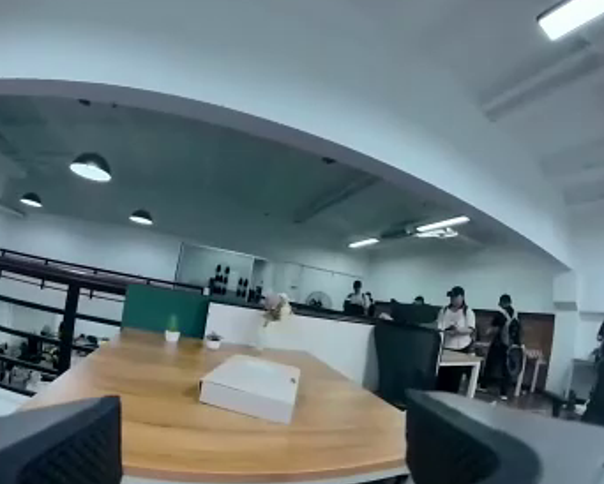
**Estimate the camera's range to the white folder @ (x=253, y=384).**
Around 62.9 cm.

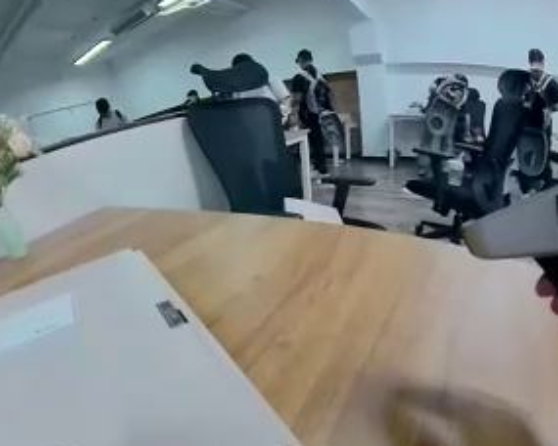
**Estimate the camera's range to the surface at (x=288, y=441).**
Around 10.7 cm.

